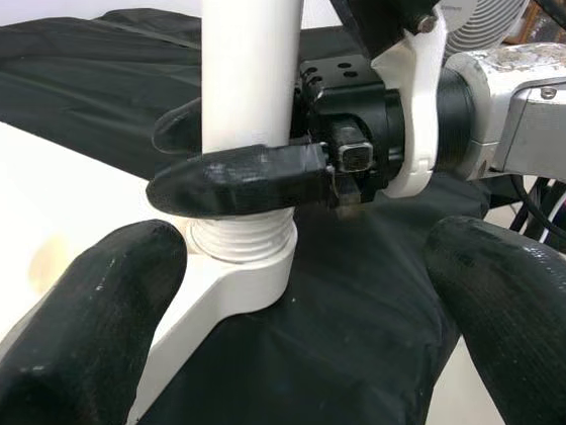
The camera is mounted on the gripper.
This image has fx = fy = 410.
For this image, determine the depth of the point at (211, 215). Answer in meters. The depth is 0.145 meters.
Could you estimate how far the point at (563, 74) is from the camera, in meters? About 0.167 meters.
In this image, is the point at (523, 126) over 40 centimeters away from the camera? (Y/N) N
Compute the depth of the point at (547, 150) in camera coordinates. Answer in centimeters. Estimated at 17.3 centimeters.
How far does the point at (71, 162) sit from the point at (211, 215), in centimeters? Just about 14.6 centimeters.
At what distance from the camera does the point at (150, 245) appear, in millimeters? Roughly 82 millimeters.
